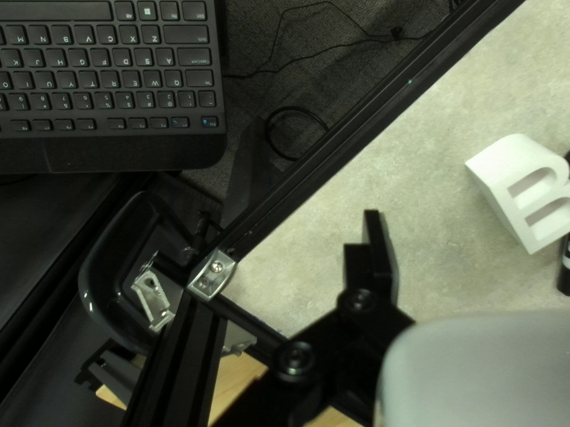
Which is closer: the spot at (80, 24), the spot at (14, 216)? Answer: the spot at (80, 24)
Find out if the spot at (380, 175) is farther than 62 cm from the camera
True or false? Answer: false
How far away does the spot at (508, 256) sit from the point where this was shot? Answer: 31.7 cm
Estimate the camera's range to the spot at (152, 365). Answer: 24.5 cm
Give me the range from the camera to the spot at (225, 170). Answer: 121.1 cm
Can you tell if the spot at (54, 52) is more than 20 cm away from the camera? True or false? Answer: true
